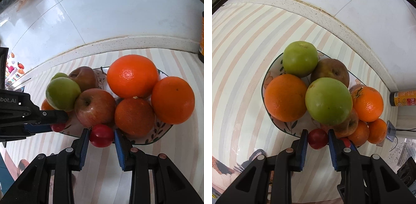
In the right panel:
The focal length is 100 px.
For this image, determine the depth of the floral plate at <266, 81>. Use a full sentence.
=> The depth of the floral plate at <266, 81> is 13 cm.
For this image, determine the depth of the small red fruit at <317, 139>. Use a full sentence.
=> The depth of the small red fruit at <317, 139> is 11 cm.
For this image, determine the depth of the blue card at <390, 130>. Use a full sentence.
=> The depth of the blue card at <390, 130> is 32 cm.
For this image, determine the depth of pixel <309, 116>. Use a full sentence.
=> The depth of pixel <309, 116> is 17 cm.
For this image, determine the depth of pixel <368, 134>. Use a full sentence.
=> The depth of pixel <368, 134> is 17 cm.
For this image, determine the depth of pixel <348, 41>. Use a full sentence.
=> The depth of pixel <348, 41> is 23 cm.
